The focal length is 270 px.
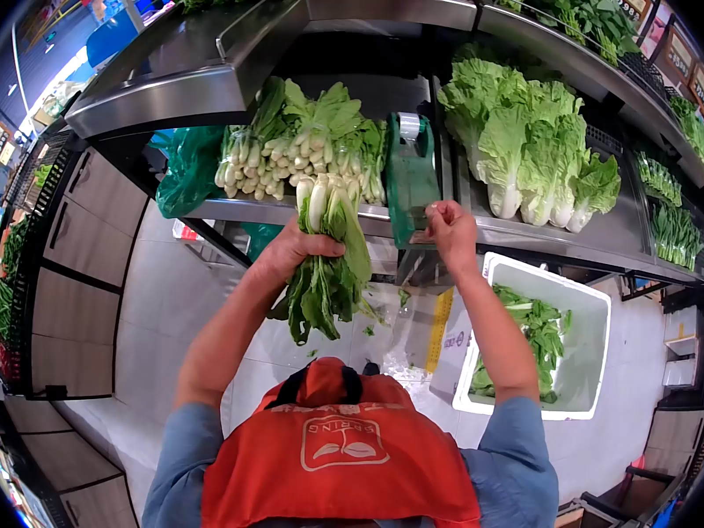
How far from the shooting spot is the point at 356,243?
0.336m

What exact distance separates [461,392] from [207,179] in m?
0.805

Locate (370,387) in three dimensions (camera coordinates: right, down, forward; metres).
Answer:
(0.034, 0.226, 0.459)

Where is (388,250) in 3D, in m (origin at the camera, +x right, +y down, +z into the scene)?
(0.195, -0.069, 1.417)

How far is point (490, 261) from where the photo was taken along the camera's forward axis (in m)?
0.690

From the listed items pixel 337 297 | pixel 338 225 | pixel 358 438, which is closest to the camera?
pixel 358 438

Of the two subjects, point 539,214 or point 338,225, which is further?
point 539,214

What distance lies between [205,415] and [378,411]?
0.670 feet

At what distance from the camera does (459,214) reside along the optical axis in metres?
0.380

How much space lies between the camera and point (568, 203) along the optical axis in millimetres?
526

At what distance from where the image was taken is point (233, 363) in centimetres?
31.8

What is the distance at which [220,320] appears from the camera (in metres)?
0.311

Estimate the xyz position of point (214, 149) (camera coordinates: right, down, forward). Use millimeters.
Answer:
(-333, -280, 551)

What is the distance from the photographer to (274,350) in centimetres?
128.2

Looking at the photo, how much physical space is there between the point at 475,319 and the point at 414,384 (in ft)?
3.356

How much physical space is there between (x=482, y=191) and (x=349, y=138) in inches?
13.69

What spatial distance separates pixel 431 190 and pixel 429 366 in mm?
978

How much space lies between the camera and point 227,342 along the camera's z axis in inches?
12.23

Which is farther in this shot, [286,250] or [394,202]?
[394,202]

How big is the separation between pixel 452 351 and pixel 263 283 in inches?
24.70

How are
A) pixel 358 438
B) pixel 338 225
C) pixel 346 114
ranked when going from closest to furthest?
pixel 358 438
pixel 338 225
pixel 346 114

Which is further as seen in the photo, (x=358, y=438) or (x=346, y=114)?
(x=346, y=114)

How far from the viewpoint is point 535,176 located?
48.0cm
